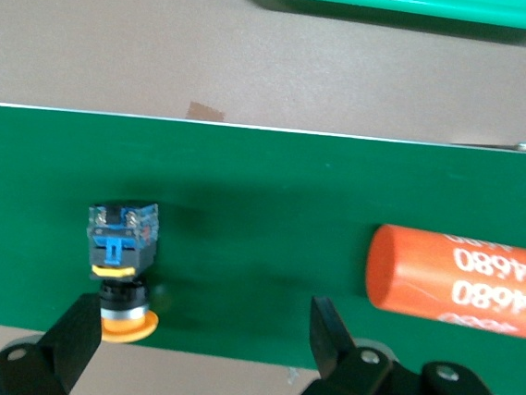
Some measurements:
Which direction, right or left, would a robot push the green tray at (x=272, y=215) to get it to the orange cylinder?
Answer:
right
If someone slid the orange cylinder over to the green tray at (x=272, y=215), would it travel up or down in the frame?
Answer:
up
Does a forward translation of 4.9 inches carry the gripper's fingertips past the point level with the green tray at (x=272, y=215)?
Answer:
yep
